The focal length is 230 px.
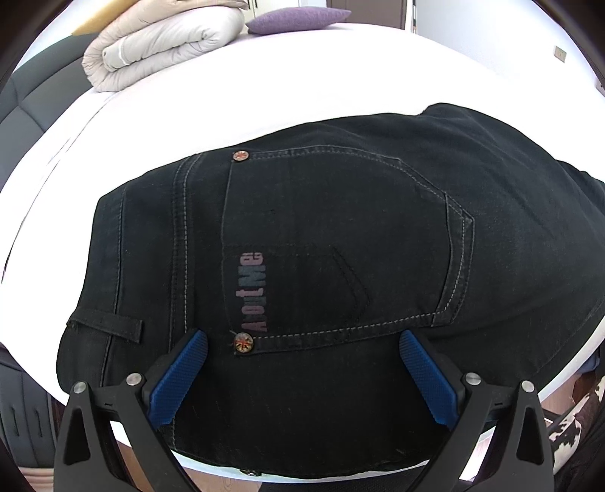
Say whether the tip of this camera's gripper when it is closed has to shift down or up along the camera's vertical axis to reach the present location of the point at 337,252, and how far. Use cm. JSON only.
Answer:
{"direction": "up", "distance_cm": 4.0}

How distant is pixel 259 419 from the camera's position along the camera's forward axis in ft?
0.34

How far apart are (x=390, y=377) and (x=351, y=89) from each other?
1.155 ft

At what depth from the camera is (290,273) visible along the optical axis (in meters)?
0.13

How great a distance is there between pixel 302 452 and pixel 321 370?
51 millimetres

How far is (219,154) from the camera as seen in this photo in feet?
0.53

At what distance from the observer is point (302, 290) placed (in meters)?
0.12

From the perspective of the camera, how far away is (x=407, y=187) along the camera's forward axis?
13.8 centimetres

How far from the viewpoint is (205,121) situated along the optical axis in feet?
0.84

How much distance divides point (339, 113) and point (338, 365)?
0.858 ft

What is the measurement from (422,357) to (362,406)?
45mm

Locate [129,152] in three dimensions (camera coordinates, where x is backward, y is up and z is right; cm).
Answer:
(-25.5, 17.0, -27.1)

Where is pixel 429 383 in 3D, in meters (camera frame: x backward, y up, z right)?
(-0.076, -0.050, 0.052)

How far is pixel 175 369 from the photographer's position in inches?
3.08

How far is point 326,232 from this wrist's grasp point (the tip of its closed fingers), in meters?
0.05

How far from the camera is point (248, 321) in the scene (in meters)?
0.12

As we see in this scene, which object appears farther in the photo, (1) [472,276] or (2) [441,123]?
(2) [441,123]

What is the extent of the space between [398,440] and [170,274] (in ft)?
0.57

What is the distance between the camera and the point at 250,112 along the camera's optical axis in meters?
0.25

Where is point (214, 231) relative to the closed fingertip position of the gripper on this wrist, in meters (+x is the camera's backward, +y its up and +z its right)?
(-0.008, 0.054, -0.056)

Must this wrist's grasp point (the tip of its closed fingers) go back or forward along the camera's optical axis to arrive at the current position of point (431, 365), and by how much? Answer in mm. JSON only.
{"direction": "back", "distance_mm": 53}

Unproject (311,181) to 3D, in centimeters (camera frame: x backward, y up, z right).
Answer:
(-14.3, 5.2, 0.5)

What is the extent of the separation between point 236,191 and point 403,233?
0.11 meters
